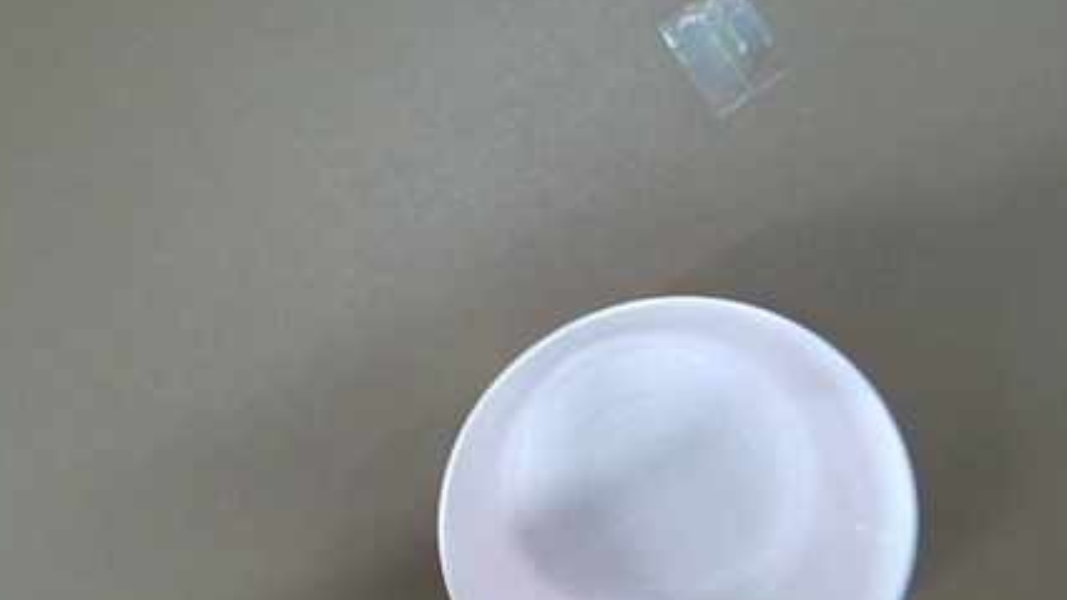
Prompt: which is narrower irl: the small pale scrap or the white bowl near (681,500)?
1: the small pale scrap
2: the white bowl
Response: 1

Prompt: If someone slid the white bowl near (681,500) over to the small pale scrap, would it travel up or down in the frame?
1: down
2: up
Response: 2

